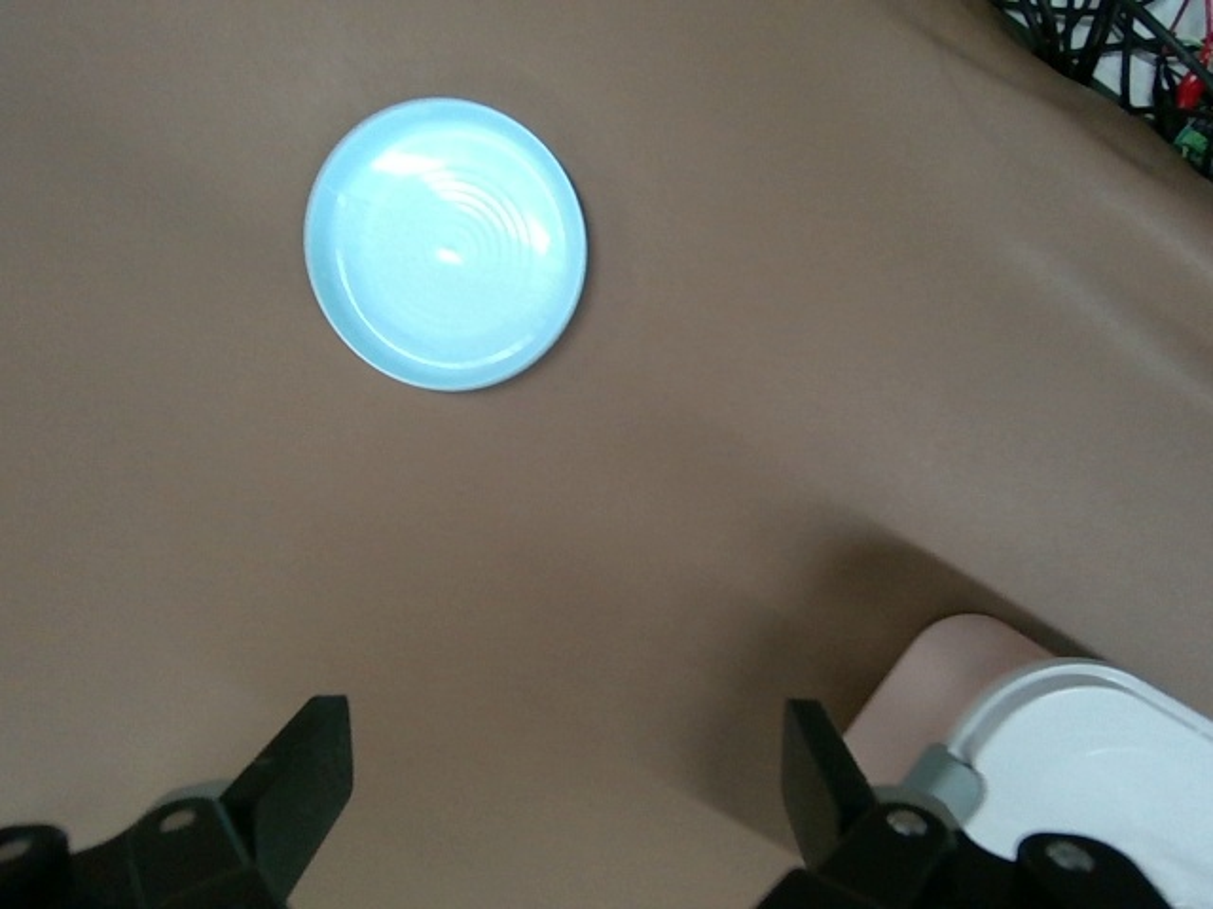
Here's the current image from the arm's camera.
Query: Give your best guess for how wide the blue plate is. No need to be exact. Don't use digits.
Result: Nineteen centimetres
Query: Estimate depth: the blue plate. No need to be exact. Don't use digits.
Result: Forty-nine centimetres
